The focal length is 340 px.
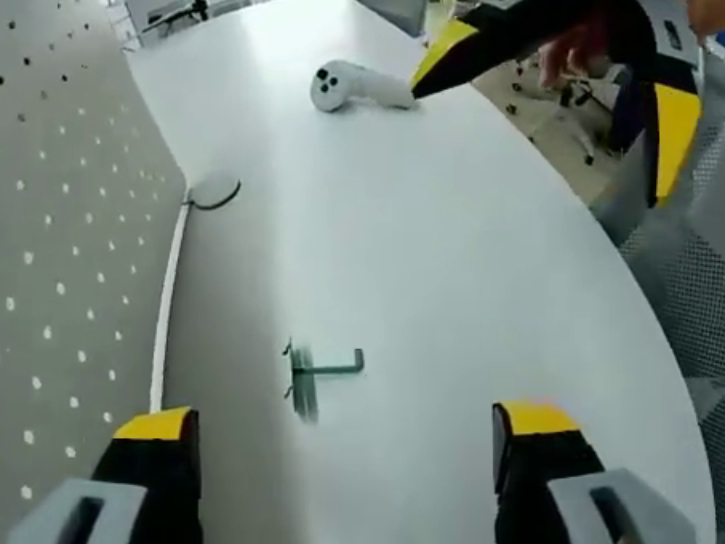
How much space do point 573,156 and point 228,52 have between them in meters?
1.525

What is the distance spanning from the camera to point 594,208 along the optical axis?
0.243 m

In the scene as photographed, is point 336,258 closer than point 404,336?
No

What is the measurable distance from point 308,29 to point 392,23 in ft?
0.994

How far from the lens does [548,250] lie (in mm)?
226

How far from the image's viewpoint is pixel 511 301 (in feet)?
0.680

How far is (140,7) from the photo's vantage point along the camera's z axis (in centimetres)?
278.2

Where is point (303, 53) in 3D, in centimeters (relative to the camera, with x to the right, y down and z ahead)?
(-10.7, -41.0, 53.6)

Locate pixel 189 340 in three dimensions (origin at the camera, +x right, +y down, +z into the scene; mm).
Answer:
(-122, 50, 215)

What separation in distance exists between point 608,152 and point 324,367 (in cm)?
186.3

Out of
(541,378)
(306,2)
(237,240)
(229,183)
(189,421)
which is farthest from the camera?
(306,2)

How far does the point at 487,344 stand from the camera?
7.60 inches

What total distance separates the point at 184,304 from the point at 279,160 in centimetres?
17.4

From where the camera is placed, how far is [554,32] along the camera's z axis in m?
0.129

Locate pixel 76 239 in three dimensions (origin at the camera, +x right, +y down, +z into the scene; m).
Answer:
(-0.158, -0.016, 0.137)

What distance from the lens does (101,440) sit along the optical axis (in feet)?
0.398

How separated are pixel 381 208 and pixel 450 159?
0.091 meters

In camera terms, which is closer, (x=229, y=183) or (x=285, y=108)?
(x=229, y=183)

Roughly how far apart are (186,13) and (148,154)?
178.3 cm

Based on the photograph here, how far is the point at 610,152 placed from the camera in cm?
133.9

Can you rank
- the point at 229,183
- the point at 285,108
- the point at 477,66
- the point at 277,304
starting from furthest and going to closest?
1. the point at 285,108
2. the point at 229,183
3. the point at 277,304
4. the point at 477,66

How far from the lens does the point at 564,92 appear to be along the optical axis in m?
1.423

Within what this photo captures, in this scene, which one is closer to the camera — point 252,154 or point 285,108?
point 252,154
